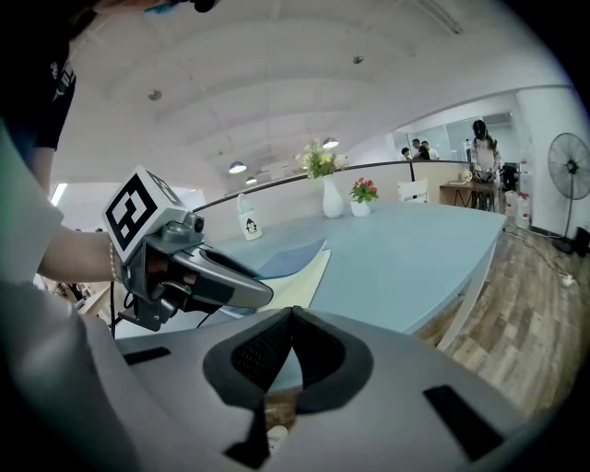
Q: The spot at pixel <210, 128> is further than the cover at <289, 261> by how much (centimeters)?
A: 246.9 centimetres.
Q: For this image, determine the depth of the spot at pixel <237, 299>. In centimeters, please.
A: 11.6 centimetres.
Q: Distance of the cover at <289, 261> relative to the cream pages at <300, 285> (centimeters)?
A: 9.2 centimetres.
